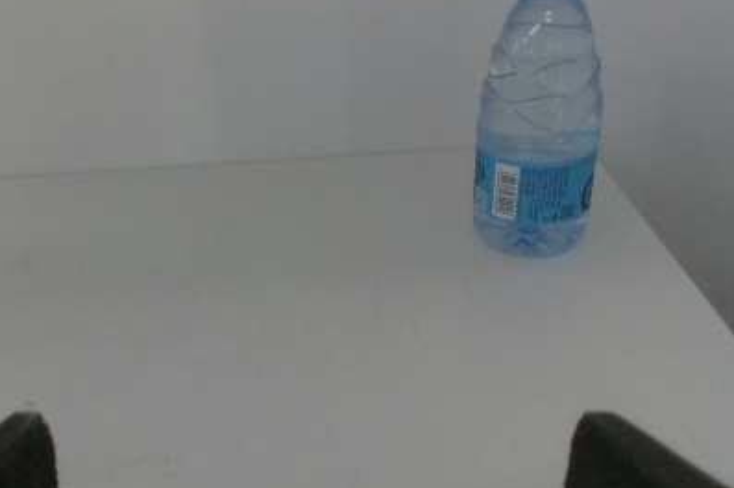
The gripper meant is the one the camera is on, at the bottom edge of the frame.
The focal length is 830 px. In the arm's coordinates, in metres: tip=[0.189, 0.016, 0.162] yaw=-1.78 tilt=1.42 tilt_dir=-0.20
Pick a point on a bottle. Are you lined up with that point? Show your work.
Bottle: pixel (544, 89)
Spot straight below the gripper: below the picture
Error right in the picture ~ 0.133 m
Error up in the picture ~ 0.333 m
Picture right, in the arm's axes = (cos(yaw), sin(yaw)) = (cos(-1.78), sin(-1.78)) = (-0.208, -0.978)
Picture up, in the arm's axes = (-sin(yaw), cos(yaw)) = (0.978, -0.208)
Move = error right * picture right + error up * picture up = 0.133 * (-0.208, -0.978) + 0.333 * (0.978, -0.208) = (0.298, -0.199) m
Goal = tip + move = (0.189, 0.016) + (0.298, -0.199) = (0.487, -0.183) m
Length of the move = sqrt(0.298**2 + (-0.199)**2) = 0.358 m
Lined up (within 0.02 m)? 0.358 >= 0.02, so no
